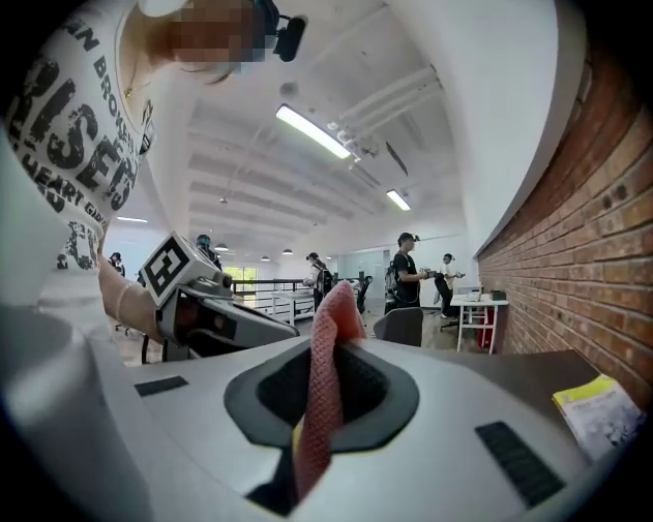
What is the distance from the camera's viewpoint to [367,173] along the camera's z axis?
2.487m

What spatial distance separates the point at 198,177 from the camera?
2.951m

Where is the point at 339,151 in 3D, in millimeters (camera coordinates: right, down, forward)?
(195, -1594, 1972)

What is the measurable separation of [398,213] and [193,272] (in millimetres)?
5538

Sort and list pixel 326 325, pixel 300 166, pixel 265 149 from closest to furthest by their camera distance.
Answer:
pixel 326 325 < pixel 265 149 < pixel 300 166

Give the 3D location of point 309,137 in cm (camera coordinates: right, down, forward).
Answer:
(-29.4, -216.3, 229.4)

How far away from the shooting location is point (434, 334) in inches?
95.17

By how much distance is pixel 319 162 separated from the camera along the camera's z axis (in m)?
3.001

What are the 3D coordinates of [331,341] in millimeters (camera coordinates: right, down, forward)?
(3, 49, 88)

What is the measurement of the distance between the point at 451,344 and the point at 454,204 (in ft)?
12.539

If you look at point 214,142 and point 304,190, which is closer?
point 214,142

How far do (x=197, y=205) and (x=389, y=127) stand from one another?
18.022 feet

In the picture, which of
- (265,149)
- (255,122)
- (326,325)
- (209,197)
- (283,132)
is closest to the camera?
(326,325)

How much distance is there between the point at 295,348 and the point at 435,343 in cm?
295.0

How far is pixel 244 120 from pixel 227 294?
2.955 m

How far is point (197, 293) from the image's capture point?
0.123 metres

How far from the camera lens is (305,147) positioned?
8.302 ft

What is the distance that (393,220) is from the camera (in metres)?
4.914

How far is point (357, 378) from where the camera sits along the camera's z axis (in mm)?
74

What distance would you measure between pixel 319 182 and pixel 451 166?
307.8cm

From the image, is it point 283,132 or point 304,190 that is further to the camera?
point 304,190

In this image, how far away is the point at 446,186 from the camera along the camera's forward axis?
10.072ft

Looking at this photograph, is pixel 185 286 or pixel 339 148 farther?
pixel 339 148
